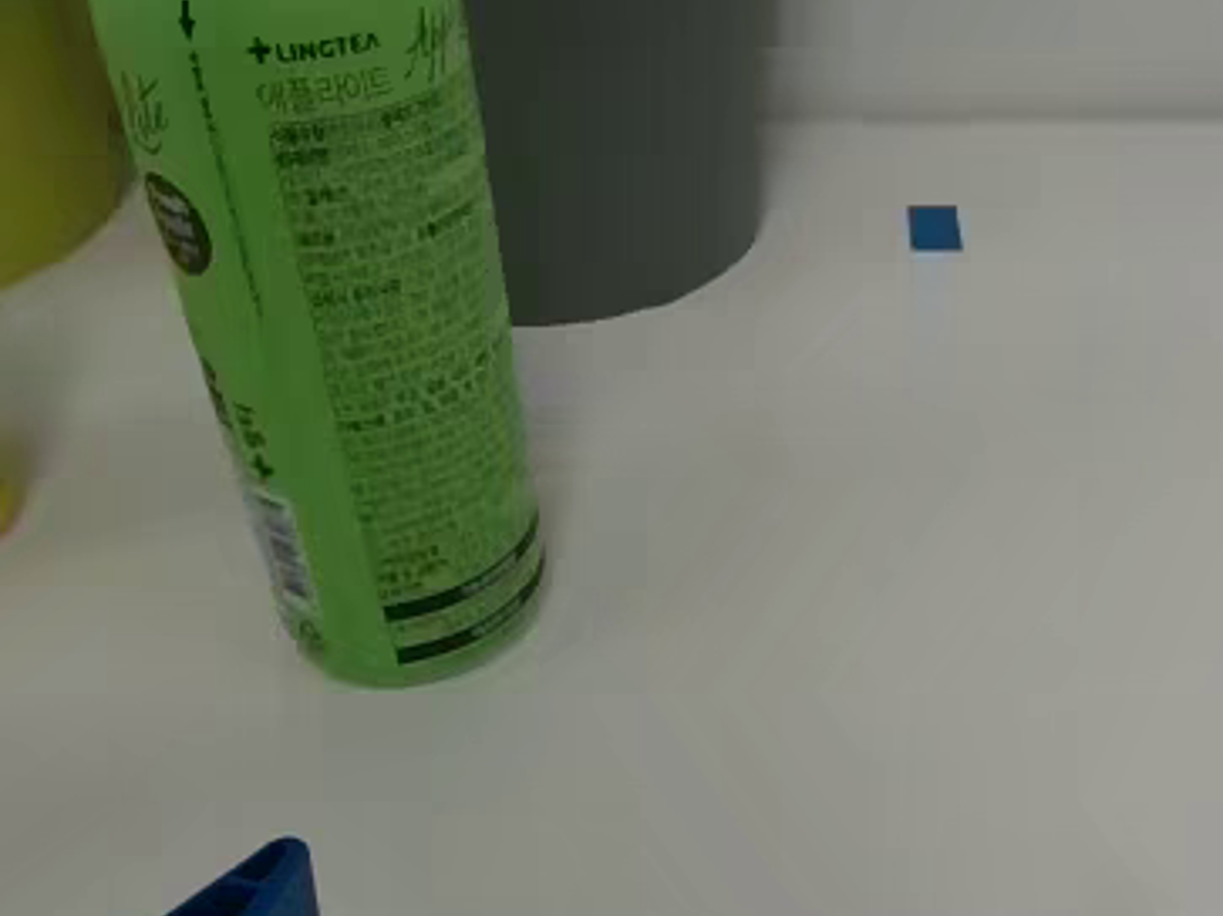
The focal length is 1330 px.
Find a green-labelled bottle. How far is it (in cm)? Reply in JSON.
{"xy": [311, 159], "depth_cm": 22.8}
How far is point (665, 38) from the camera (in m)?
0.393
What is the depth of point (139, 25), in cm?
21.4
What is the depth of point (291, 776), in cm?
28.5
